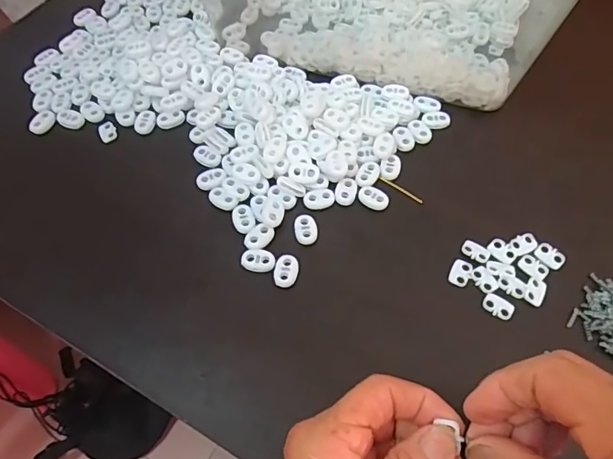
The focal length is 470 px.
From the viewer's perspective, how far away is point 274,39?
40.6 cm

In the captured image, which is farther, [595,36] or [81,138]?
[595,36]

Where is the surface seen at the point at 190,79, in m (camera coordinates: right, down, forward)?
(-0.096, -0.123, 0.387)

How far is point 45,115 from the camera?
37.8 cm

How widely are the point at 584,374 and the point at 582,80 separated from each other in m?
0.329

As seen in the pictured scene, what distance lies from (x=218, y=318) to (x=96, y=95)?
0.225m

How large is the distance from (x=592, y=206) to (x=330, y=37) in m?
0.250

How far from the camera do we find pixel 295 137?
14.11 inches

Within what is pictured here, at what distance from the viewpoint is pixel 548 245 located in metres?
0.324

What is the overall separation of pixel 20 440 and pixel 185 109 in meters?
0.890

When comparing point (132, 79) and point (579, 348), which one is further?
point (132, 79)

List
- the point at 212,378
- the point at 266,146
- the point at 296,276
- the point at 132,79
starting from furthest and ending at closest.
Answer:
the point at 132,79 > the point at 266,146 > the point at 296,276 > the point at 212,378

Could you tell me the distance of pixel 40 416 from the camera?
921mm

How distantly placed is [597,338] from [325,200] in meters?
0.195

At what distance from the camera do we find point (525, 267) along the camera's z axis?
0.316 metres

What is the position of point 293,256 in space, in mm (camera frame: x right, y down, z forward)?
(-9, 18, 318)

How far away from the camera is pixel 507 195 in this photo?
343 millimetres

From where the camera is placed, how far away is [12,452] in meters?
0.941

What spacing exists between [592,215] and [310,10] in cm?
30.5

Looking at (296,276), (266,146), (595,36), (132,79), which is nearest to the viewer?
(296,276)

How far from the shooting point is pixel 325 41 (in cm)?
40.6

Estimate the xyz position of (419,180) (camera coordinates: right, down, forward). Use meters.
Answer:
(0.084, -0.036, 0.353)

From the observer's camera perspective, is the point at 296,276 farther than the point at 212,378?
Yes
